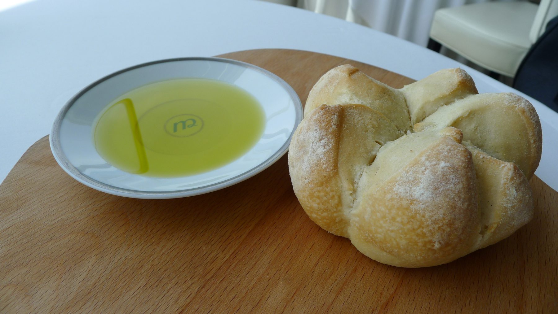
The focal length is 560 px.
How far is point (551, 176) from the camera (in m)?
0.30
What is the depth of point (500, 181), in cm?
23.0
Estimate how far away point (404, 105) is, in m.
0.27
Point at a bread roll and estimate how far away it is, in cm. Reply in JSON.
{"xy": [415, 168], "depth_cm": 22.7}
